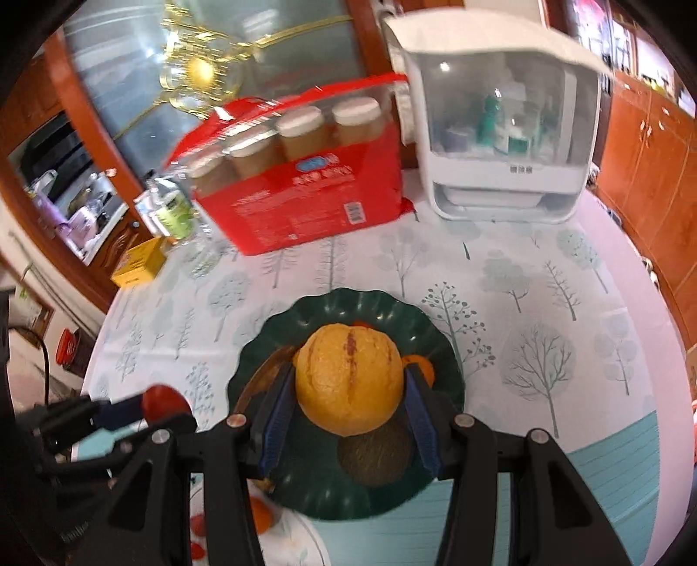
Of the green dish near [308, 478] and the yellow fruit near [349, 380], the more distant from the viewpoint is the green dish.
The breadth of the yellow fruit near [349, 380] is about 4.5 centimeters.
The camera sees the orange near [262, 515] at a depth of 17.8 centimeters.
